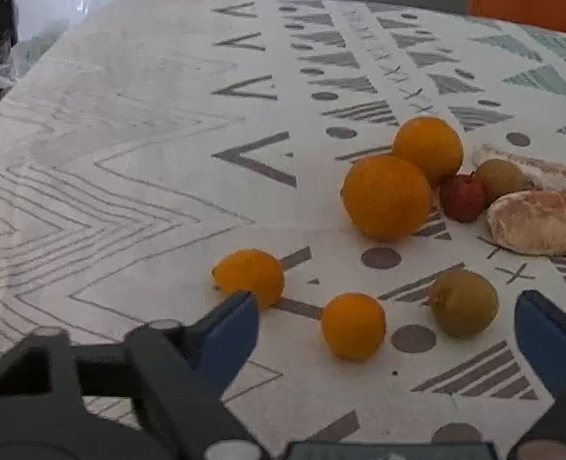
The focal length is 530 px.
What distance is the patterned tablecloth @ column 110, row 154 from the camera at? In centimeters, please. Roughly is fine.
Answer: About 28 centimetres from the camera.
In this picture, how far from the camera is the spot at column 519, row 171? In centimeters, please. Roughly is fine.
Answer: Depth: 26 centimetres.
How far does the camera sit from the spot at column 456, row 167? In centimeters, please. Roughly is fine.
Answer: Somewhere near 26 centimetres.
Which sits further from the lens, the spot at column 201, row 224 or the spot at column 138, row 26?
Answer: The spot at column 138, row 26 lies farther out.
What's the range from the camera to the spot at column 432, row 37? In centimeters, please. Roughly is fine.
Answer: Estimated at 45 centimetres.
Depth reading at the spot at column 504, row 340? In centimeters, please. Roughly is fine.
Answer: Depth: 20 centimetres.
What's the depth to the spot at column 283, row 105? In centimeters, please. Roughly is fine.
Answer: I'd estimate 33 centimetres.
Based on this photo, what's the distance between the patterned tablecloth @ column 110, row 154 and the spot at column 432, row 37? In centimeters, please. Roughly is fine.
Answer: Around 32 centimetres.
